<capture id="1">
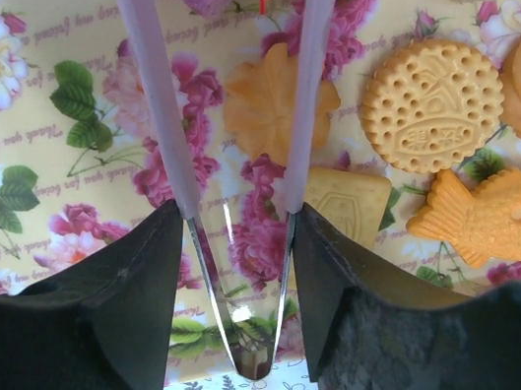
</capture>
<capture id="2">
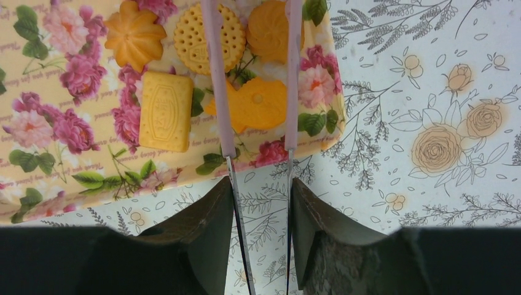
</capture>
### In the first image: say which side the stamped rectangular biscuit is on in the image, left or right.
right

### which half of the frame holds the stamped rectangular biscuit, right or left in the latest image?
left

